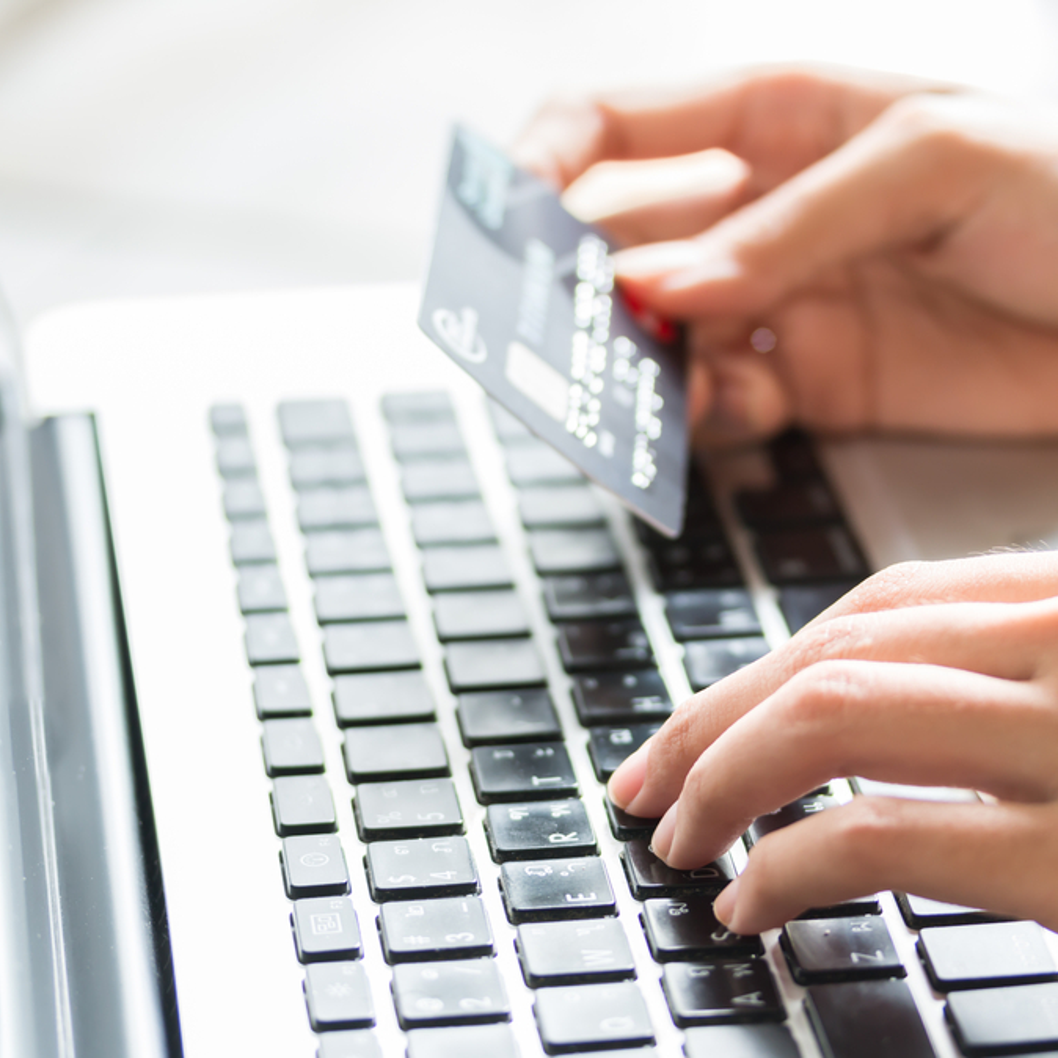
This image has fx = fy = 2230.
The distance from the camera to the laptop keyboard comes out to 363 millimeters.
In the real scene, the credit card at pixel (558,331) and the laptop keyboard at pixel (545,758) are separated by 89 millimeters, point to point.
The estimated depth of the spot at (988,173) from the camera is 443 millimeters.
